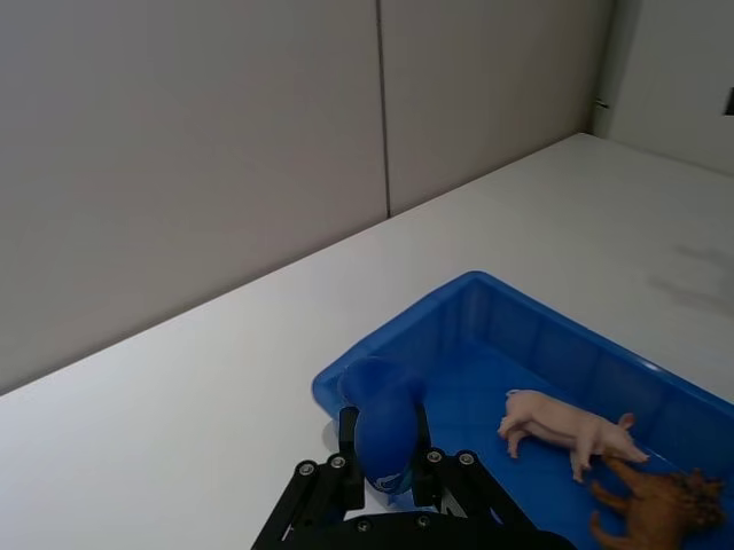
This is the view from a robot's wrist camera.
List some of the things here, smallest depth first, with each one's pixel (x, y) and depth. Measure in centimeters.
- brown toy lion: [661, 510], 26.0 cm
- pink toy pig: [585, 433], 30.5 cm
- blue plastic tray: [475, 338], 40.6 cm

